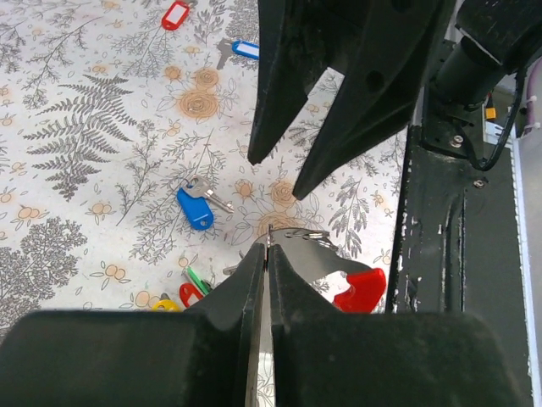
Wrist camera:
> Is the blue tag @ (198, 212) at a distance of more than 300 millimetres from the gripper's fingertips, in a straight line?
no
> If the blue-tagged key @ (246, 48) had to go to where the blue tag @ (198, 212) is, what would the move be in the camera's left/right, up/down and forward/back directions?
34 millimetres left, 200 millimetres down and 105 millimetres back
